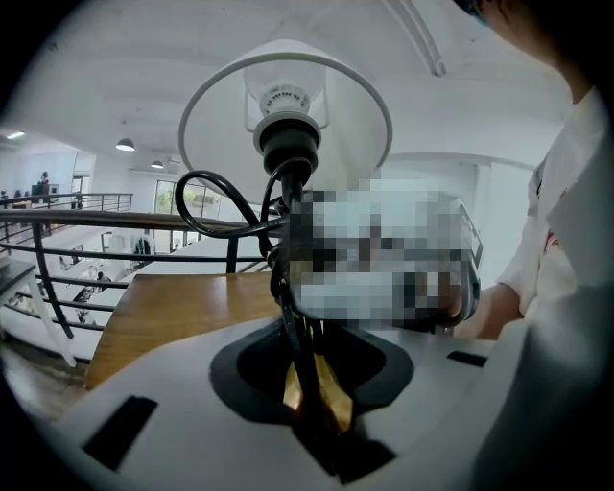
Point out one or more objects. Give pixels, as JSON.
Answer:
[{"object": "black bulb socket", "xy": [289, 145]}]

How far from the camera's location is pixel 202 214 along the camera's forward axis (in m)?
6.072
